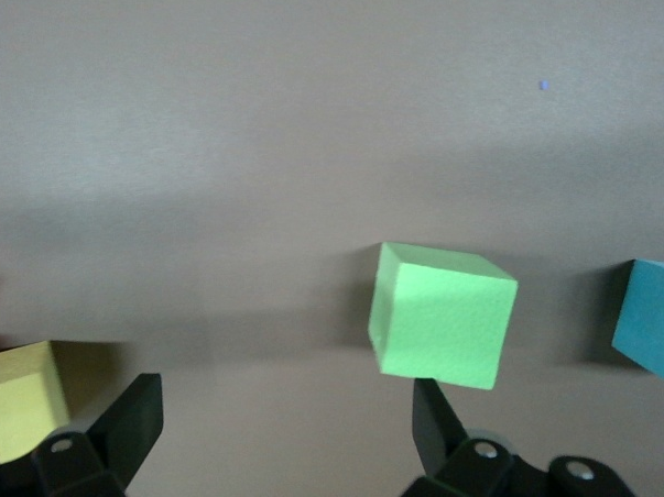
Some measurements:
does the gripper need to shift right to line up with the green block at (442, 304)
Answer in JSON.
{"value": true}
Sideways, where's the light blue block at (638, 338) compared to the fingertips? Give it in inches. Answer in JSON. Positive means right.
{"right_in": 7.9}
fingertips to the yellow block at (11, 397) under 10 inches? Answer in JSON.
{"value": true}
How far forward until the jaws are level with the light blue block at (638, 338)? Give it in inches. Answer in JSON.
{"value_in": 3.4}
